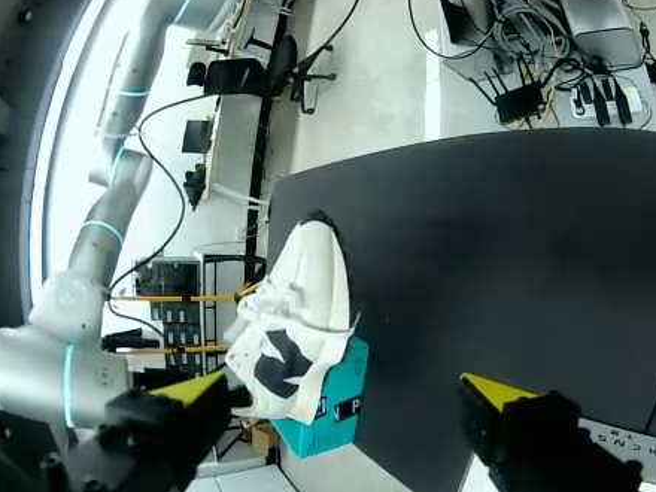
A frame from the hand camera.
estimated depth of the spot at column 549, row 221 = 0.35 metres.
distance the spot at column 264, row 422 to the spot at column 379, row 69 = 3.34 metres.
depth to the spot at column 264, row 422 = 2.86 metres.
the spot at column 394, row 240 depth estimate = 0.61 metres.
